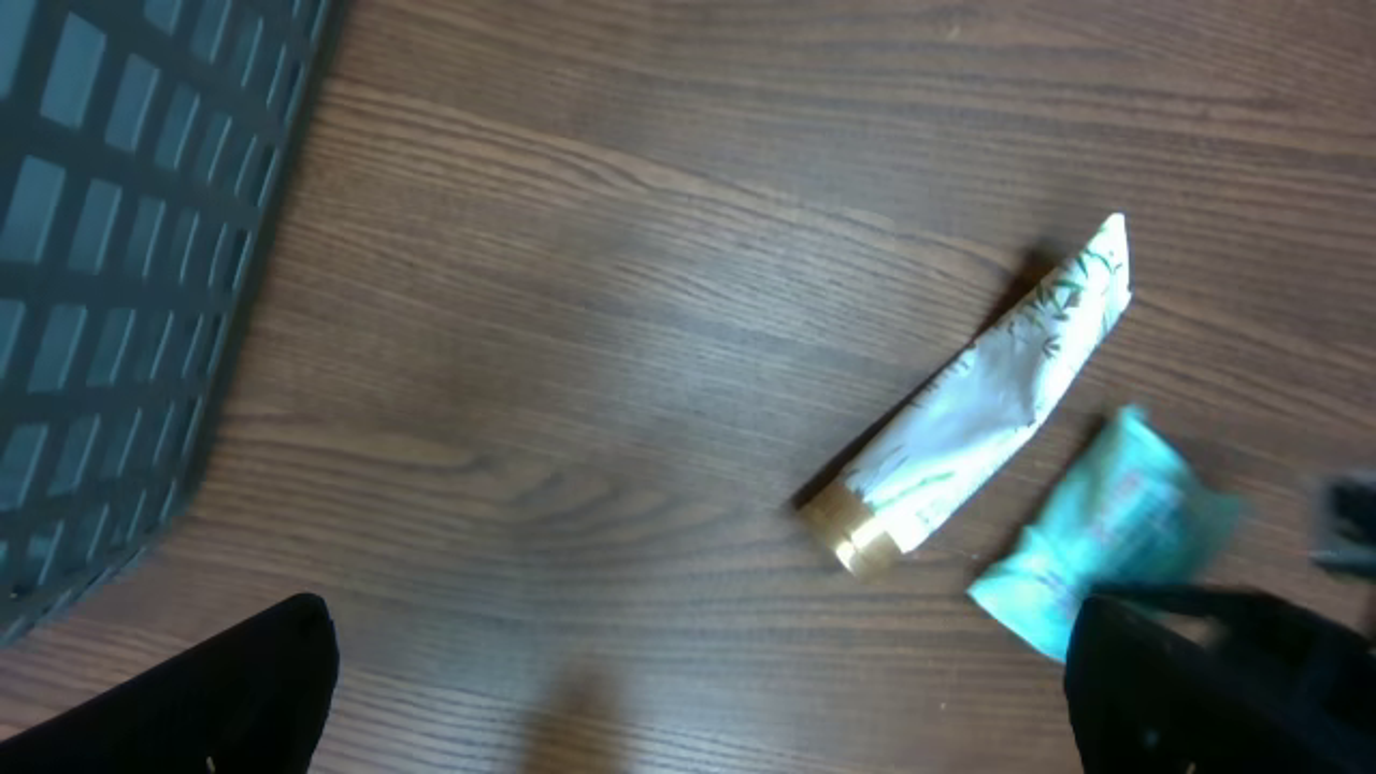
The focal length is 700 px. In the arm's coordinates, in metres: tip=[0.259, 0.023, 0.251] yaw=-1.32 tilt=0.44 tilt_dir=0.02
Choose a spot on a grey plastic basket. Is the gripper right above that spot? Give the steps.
Grey plastic basket: pixel (160, 87)
Going straight down, the gripper lands at: (634, 442)
Gap right in the picture ≈ -0.149 m
Gap up in the picture ≈ 0.124 m
Picture right, in the arm's axes = (cos(yaw), sin(yaw)) = (cos(-1.32), sin(-1.32)) = (0.248, -0.969)
Picture up, in the arm's axes = (-sin(yaw), cos(yaw)) = (0.969, 0.248)
Move = gap right * picture right + gap up * picture up = -0.149 * (0.248, -0.969) + 0.124 * (0.969, 0.248) = (0.083, 0.175) m
New position = tip + move = (0.259, 0.023) + (0.083, 0.175) = (0.342, 0.198) m
Distance to move = sqrt(0.083^2 + 0.175^2) = 0.194 m
Lined up (within 0.02 m)? 0.194 >= 0.02, so no
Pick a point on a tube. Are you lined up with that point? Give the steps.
Tube: pixel (981, 407)
Going straight down, the gripper lands at: (634, 442)
Gap right in the picture ≈ 0.167 m
Gap up in the picture ≈ 0.020 m
Picture right, in the arm's axes = (cos(yaw), sin(yaw)) = (cos(-1.32), sin(-1.32)) = (0.248, -0.969)
Picture up, in the arm's axes = (-sin(yaw), cos(yaw)) = (0.969, 0.248)
Move = gap right * picture right + gap up * picture up = 0.167 * (0.248, -0.969) + 0.020 * (0.969, 0.248) = (0.061, -0.157) m
New position = tip + move = (0.259, 0.023) + (0.061, -0.157) = (0.320, -0.134) m
Distance to move = sqrt(0.061^2 + (-0.157)^2) = 0.168 m
Lined up (within 0.02 m)? 0.168 >= 0.02, so no
